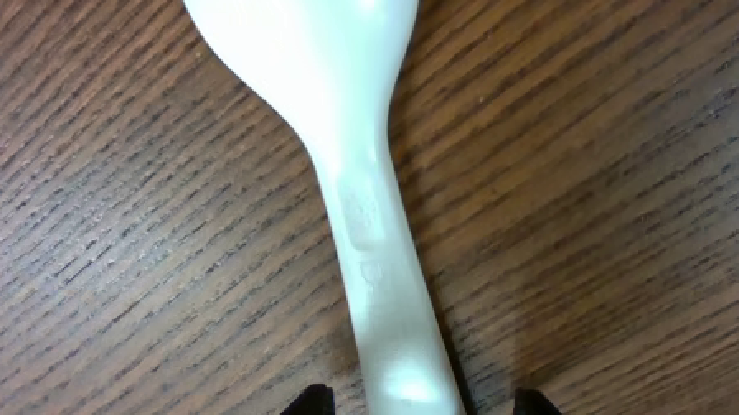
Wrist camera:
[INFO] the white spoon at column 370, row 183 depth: 3.4in
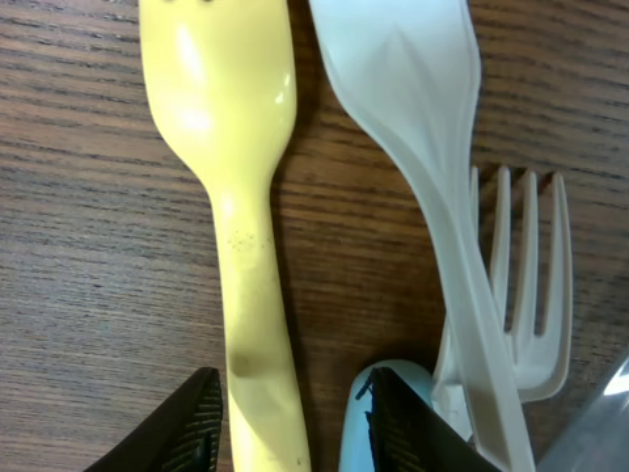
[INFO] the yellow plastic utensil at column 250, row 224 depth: 3.5in
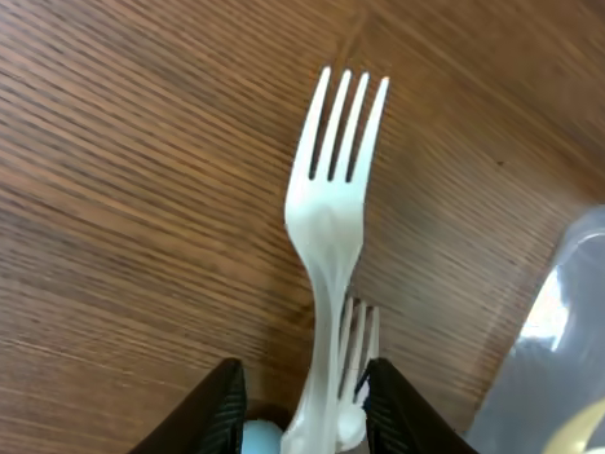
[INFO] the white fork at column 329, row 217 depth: 5.3in
